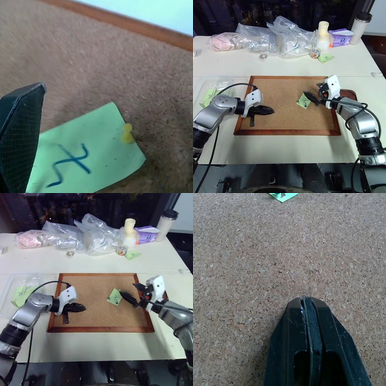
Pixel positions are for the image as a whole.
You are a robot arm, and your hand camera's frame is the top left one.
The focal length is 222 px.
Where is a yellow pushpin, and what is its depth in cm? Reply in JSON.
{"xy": [127, 133], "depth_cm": 14.4}
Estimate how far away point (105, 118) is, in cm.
15.4
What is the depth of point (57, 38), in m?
0.227
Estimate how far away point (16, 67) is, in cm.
20.3
